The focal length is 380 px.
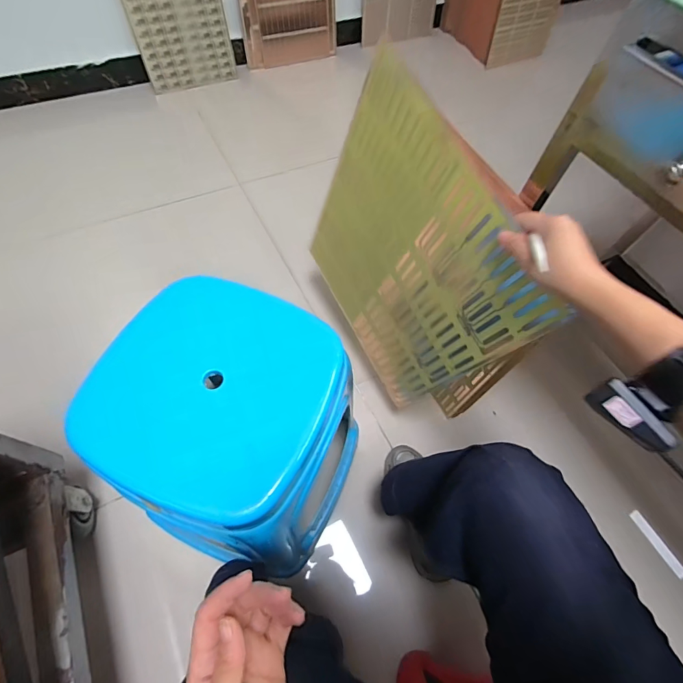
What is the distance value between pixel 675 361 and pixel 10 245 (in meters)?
1.445

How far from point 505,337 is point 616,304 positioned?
16.1 centimetres

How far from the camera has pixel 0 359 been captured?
958 millimetres

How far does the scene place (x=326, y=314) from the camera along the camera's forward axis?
1.037 m

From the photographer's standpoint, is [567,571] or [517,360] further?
[517,360]

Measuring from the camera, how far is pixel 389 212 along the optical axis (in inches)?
24.18

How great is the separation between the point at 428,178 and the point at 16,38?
2.163 metres

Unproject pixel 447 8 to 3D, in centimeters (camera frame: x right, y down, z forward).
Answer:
(49.0, -154.0, 176.4)

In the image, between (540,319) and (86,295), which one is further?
(86,295)

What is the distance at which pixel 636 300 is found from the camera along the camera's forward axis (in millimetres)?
339

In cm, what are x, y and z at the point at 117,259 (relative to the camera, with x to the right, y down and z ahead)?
(-69.0, -25.3, 117.6)

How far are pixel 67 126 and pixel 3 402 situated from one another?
1364 mm

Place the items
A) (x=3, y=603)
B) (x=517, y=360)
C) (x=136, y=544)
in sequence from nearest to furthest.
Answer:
(x=3, y=603) → (x=517, y=360) → (x=136, y=544)

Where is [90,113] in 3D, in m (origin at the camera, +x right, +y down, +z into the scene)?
(-1.099, -0.997, 1.668)

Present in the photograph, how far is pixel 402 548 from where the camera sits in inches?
30.62

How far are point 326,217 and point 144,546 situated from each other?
759mm

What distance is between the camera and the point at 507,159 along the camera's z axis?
1.921 meters

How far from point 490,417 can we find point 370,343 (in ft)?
1.252

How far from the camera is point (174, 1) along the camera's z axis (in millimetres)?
1328

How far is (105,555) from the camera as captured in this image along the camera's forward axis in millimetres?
736

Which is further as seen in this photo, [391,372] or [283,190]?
[283,190]

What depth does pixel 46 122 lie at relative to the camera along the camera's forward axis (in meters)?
1.637

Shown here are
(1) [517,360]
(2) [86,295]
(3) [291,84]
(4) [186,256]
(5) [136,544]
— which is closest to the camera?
(1) [517,360]
